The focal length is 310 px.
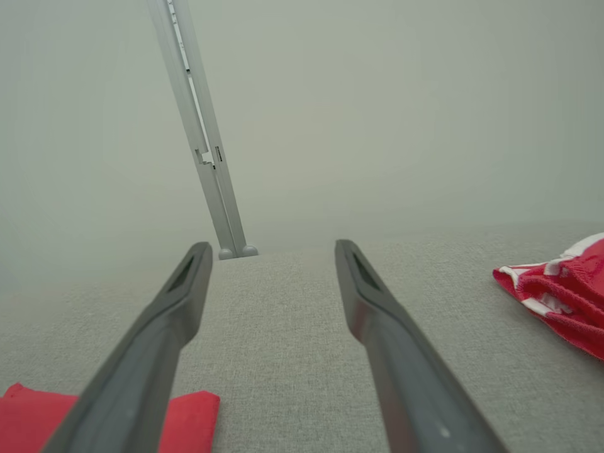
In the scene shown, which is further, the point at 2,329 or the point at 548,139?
the point at 548,139

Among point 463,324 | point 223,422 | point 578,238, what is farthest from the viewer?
point 578,238

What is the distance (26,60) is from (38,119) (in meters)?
0.13

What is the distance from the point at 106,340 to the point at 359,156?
0.59 m

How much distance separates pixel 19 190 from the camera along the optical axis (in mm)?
734

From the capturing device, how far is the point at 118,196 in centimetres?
74.4

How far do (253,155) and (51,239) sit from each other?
64.4 cm

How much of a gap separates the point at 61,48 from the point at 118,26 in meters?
0.15

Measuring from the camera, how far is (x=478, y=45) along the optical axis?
62.4cm

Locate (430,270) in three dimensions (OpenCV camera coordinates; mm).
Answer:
(148, 51, 380)

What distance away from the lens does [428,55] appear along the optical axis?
0.63 m

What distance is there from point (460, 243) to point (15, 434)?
19.78 inches

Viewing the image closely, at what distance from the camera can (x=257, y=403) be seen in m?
0.24

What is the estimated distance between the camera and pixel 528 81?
2.130ft

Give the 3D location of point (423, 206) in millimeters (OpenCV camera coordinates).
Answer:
(275, -47, 751)

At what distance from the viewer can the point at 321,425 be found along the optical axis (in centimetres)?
22.3

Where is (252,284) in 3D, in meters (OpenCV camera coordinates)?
(-0.064, 0.075, 0.400)

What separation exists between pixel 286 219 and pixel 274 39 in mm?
389

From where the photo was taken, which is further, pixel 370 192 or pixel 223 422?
pixel 370 192

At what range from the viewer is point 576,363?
248mm

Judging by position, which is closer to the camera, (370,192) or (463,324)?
(463,324)

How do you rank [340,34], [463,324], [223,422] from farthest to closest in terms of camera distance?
[340,34] → [463,324] → [223,422]

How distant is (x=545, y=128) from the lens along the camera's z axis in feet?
2.25
